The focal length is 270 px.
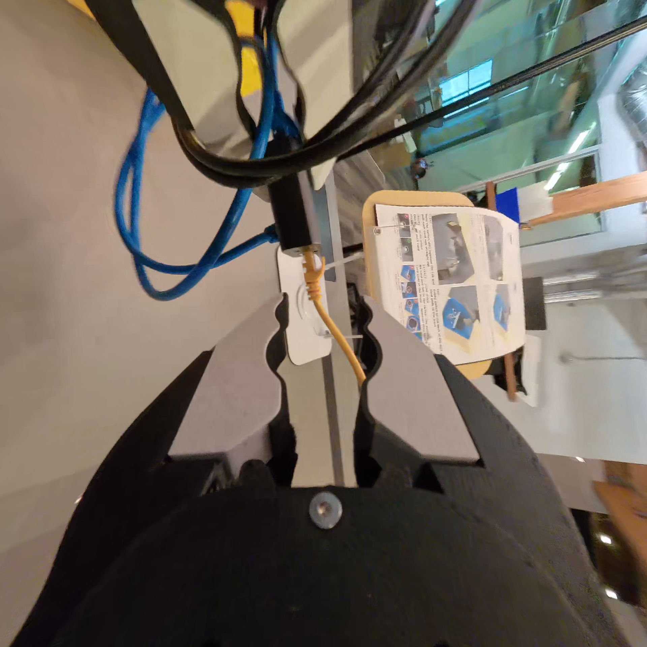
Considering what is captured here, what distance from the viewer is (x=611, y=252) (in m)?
3.337

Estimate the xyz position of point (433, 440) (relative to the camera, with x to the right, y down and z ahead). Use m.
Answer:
(0.027, 0.028, 0.066)

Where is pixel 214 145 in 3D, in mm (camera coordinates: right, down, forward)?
(-50, -82, 125)

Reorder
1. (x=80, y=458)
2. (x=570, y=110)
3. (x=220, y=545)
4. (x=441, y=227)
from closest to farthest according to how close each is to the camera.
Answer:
(x=220, y=545) → (x=80, y=458) → (x=441, y=227) → (x=570, y=110)

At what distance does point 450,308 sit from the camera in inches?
19.01

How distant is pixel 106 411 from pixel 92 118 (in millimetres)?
275

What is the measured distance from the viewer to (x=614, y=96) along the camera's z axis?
9.544 ft

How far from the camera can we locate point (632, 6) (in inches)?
94.89

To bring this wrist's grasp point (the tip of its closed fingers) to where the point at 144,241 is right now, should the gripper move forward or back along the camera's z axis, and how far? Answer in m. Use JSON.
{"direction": "forward", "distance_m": 0.134}

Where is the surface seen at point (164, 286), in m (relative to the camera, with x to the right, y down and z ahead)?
(-0.177, -0.041, 0.302)

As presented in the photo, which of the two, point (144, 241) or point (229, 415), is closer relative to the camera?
point (229, 415)

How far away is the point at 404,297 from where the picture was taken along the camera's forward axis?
0.456 m

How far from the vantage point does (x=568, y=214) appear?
2166 mm

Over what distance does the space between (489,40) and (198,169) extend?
6.826 m

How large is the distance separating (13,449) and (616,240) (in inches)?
178.54

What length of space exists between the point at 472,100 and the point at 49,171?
1.961 metres

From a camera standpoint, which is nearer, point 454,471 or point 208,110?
point 454,471

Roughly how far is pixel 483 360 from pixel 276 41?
1.751ft

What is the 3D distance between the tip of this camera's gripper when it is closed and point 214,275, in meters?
0.261

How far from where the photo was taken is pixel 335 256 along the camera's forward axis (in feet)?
2.334

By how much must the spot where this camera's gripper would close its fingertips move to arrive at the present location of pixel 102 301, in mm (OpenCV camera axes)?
(-203, -5, 96)

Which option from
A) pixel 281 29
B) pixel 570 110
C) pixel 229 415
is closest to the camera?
pixel 229 415

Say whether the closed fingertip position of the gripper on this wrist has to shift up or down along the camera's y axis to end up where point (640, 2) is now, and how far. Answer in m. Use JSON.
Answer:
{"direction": "up", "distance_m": 2.729}

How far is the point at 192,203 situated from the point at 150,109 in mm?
137

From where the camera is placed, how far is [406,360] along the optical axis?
90 mm

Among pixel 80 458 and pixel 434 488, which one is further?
pixel 80 458

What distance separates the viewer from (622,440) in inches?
138.32
